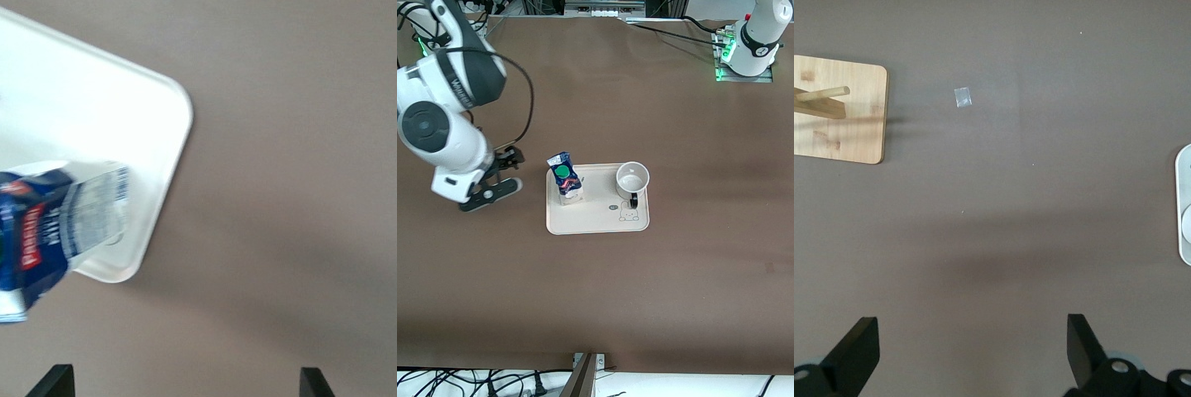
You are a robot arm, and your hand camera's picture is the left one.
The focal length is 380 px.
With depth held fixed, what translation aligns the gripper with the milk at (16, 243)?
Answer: That's 10.5 cm left and 4.9 cm up.
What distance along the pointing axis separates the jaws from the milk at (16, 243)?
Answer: 6.4 cm from the fingertips.
